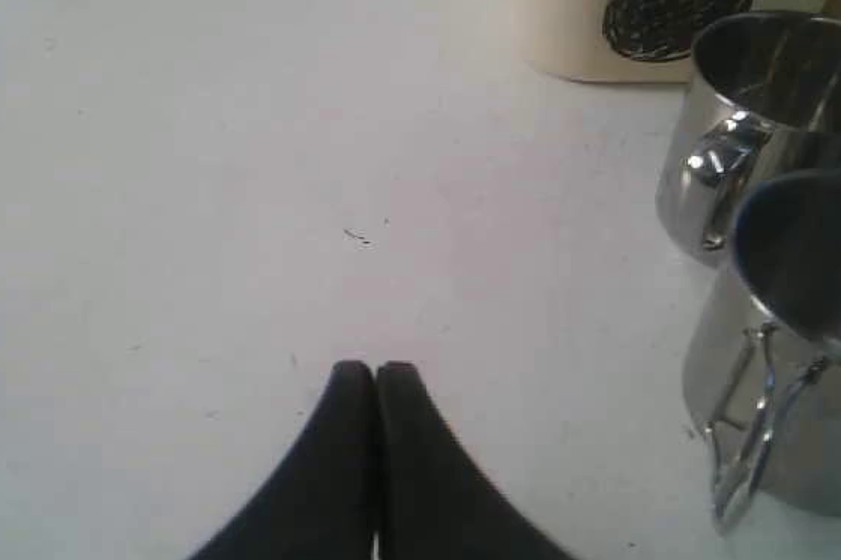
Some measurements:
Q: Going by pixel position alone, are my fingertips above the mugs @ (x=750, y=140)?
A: No.
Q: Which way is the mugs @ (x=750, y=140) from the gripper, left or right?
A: Pretty sure it's right.
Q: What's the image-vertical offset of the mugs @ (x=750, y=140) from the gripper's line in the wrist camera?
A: Jog 0.7 cm up.
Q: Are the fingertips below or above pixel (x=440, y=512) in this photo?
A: The fingertips appear above pixel (x=440, y=512) in the photo.
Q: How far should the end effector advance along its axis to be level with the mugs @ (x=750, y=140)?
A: That'd be 15.1 cm.
